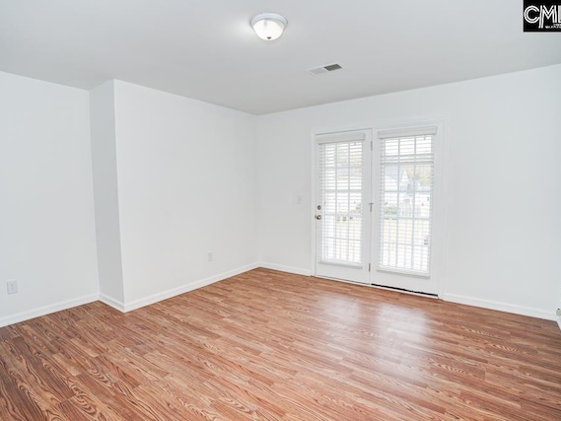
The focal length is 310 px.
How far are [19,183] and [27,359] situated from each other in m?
1.71

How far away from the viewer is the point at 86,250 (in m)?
3.56

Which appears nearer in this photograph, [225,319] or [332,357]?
[332,357]

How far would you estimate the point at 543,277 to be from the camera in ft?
10.5

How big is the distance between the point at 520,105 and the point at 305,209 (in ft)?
9.03

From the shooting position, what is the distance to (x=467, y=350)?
102 inches

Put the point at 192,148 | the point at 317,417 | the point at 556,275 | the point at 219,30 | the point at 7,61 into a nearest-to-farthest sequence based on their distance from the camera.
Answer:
the point at 317,417 → the point at 219,30 → the point at 7,61 → the point at 556,275 → the point at 192,148

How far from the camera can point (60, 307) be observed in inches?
131

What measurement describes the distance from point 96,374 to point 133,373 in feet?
0.90

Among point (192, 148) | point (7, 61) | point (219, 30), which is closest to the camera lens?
point (219, 30)

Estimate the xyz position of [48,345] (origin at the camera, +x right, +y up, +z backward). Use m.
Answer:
(-2.02, -1.18, -2.59)

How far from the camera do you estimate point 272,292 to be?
13.1ft

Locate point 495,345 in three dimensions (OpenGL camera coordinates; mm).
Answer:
(1818, -1146, -2681)

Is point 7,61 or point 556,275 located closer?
point 7,61

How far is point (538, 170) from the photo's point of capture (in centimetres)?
316

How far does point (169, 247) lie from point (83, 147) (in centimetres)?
154

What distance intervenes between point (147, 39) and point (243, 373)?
8.63 ft

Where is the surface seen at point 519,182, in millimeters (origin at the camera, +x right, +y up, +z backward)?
(2442, 284, -3252)

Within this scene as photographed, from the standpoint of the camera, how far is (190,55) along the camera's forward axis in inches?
104

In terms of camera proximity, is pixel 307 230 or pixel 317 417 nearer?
pixel 317 417

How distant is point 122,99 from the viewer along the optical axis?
3220 mm

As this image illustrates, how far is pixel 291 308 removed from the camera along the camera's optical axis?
3.48 meters

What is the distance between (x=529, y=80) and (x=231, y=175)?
144 inches
